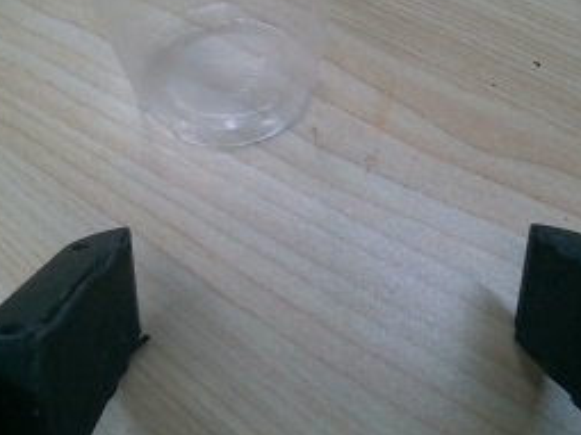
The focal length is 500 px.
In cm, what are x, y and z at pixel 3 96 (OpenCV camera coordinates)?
(-7.8, -3.3, 13.2)

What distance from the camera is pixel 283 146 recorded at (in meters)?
0.12

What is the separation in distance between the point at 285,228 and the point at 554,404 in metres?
0.06

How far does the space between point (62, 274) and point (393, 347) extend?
0.210 ft

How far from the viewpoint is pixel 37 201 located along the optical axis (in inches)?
4.58

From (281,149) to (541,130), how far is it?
6.7cm

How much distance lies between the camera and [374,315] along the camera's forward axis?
0.10 metres

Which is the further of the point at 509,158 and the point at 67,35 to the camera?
the point at 67,35

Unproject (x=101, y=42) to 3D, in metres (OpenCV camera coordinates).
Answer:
(-0.055, -0.051, 0.143)

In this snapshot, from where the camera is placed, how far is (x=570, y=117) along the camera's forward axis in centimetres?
13.0

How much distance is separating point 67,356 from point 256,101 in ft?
0.24

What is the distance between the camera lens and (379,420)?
3.70 inches

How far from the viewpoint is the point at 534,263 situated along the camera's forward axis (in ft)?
0.27

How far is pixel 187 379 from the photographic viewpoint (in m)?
0.10

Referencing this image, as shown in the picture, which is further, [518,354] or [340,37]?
[340,37]

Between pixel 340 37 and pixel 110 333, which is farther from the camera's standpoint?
pixel 340 37

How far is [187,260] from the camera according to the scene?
10.9 cm

